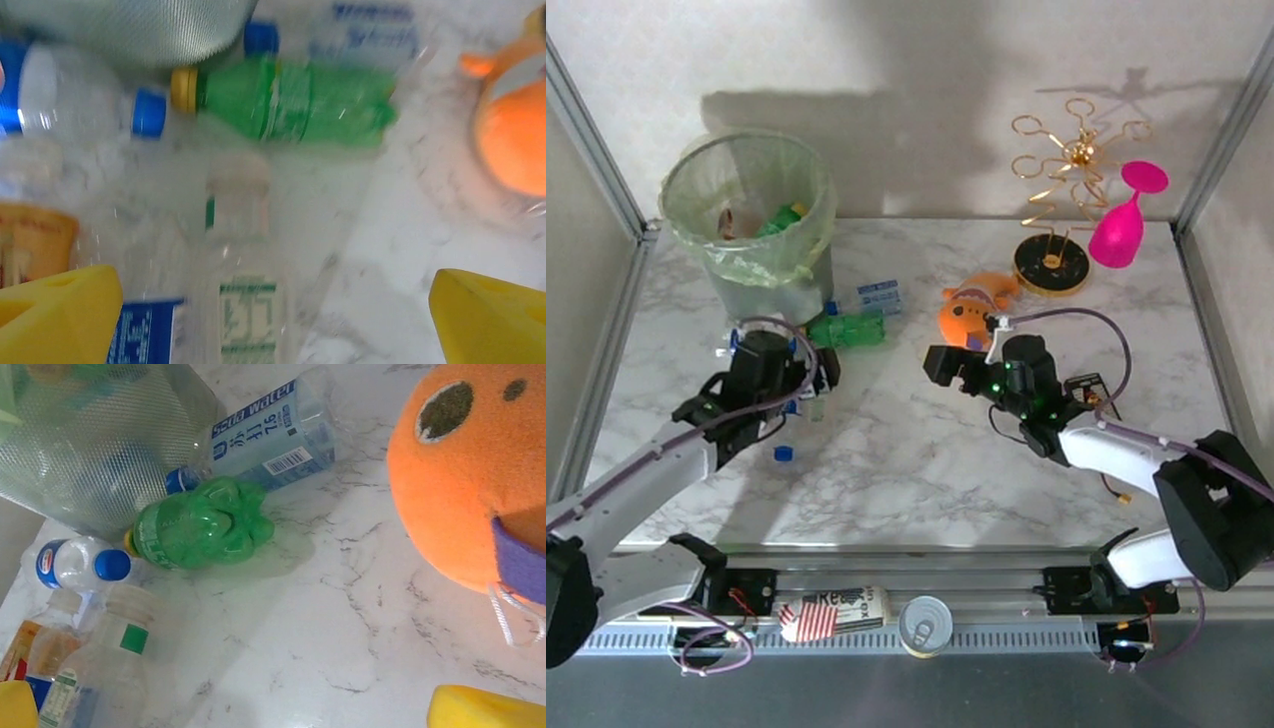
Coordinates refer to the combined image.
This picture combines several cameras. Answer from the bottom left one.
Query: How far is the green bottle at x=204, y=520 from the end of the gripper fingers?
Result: ~0.182 m.
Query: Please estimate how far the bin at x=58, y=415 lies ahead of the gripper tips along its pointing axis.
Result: ~0.235 m.
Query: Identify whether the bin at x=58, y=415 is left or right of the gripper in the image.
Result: Left.
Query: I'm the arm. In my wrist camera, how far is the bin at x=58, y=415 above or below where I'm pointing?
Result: Up: 0.040 m.
